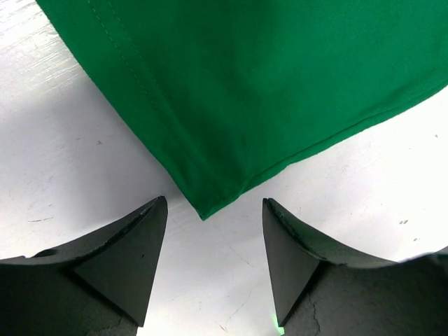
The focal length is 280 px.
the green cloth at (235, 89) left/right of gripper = right
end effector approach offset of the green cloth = 27 mm
